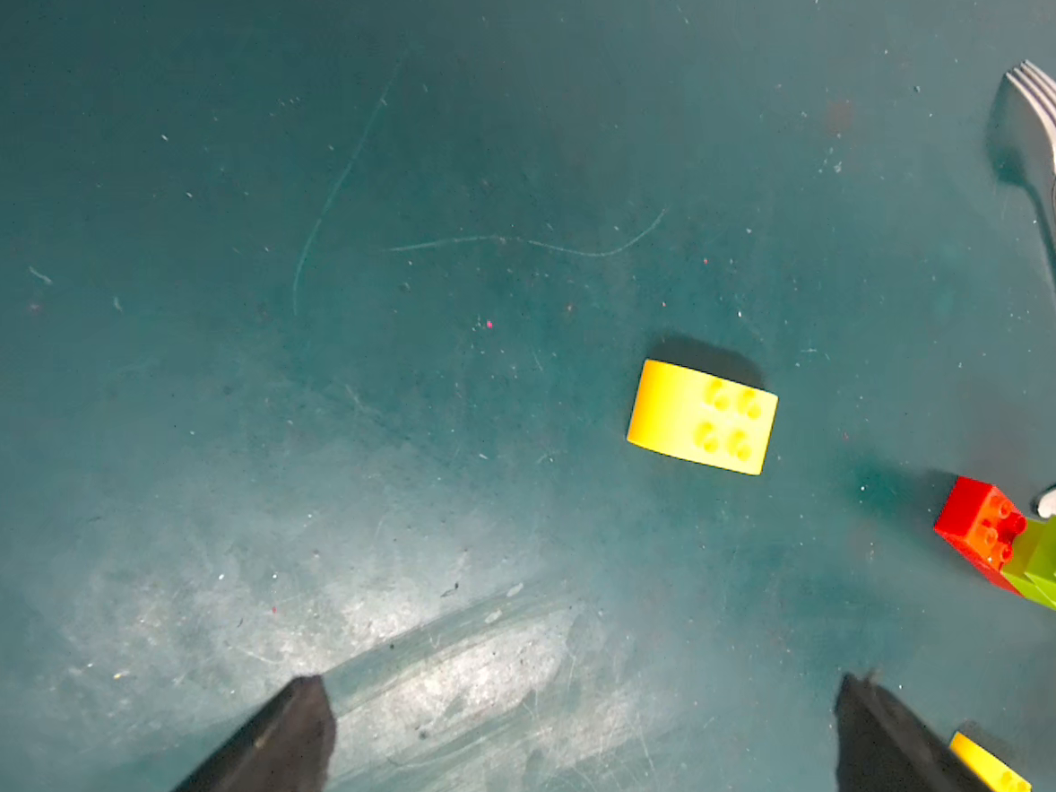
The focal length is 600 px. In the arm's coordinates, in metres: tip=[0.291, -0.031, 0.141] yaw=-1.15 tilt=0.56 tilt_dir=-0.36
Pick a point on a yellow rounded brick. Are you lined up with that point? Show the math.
Yellow rounded brick: at (702, 415)
Going straight down, the gripper lands at: (440, 498)
Gap right in the image ≈ 0.097 m
Gap up in the image ≈ 0.025 m
Image right, in the arm's axes = (cos(yaw), sin(yaw)) = (cos(-1.15), sin(-1.15)) = (0.408, -0.913)
Image up, in the arm's axes = (-sin(yaw), cos(yaw)) = (0.913, 0.408)
Move = gap right * image right + gap up * image up = 0.097 * (0.408, -0.913) + 0.025 * (0.913, 0.408) = (0.062, -0.078) m
New position = tip + move = (0.291, -0.031) + (0.062, -0.078) = (0.353, -0.109) m
Length of the move = sqrt(0.062^2 + (-0.078)^2) = 0.100 m
Lined up (within 0.02 m)? 0.100 >= 0.02, so no
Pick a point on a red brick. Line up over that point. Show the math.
Red brick: at (979, 523)
Going straight down, the gripper lands at: (440, 498)
Gap right in the image ≈ 0.264 m
Gap up in the image ≈ -0.037 m
Image right, in the arm's axes = (cos(yaw), sin(yaw)) = (cos(-1.15), sin(-1.15)) = (0.408, -0.913)
Image up, in the arm's axes = (-sin(yaw), cos(yaw)) = (0.913, 0.408)
Move = gap right * image right + gap up * image up = 0.264 * (0.408, -0.913) + (-0.037) * (0.913, 0.408) = (0.074, -0.256) m
New position = tip + move = (0.291, -0.031) + (0.074, -0.256) = (0.365, -0.287) m
Length of the move = sqrt(0.074^2 + (-0.256)^2) = 0.266 m
Lined up before moving (within 0.02 m)? 0.266 >= 0.02, so no
